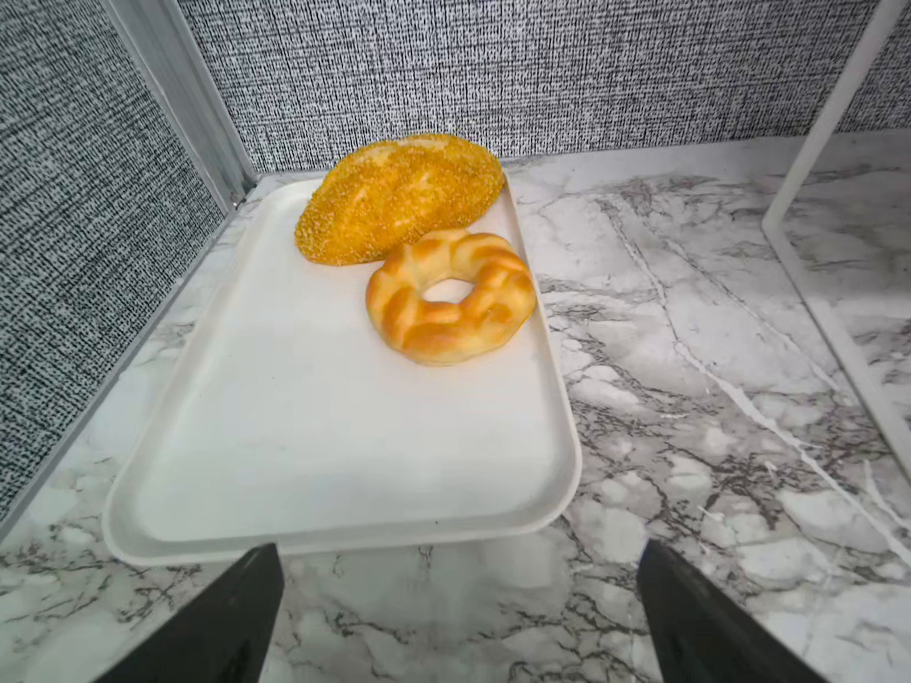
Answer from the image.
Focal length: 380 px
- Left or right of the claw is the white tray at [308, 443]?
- From the hand's current position, the white tray at [308, 443] is to the left.
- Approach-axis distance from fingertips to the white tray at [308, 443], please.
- For the fingertips to be even with the white tray at [308, 443], the arm must advance 8.8 cm.
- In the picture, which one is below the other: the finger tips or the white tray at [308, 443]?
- In the picture, the finger tips are below the white tray at [308, 443].
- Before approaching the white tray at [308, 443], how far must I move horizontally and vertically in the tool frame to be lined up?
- Aligning the claw with the white tray at [308, 443] in the gripper frame takes 7.3 cm left and 3.9 cm down.
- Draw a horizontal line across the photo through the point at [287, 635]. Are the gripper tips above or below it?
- In the photo, the gripper tips are above the point at [287, 635].
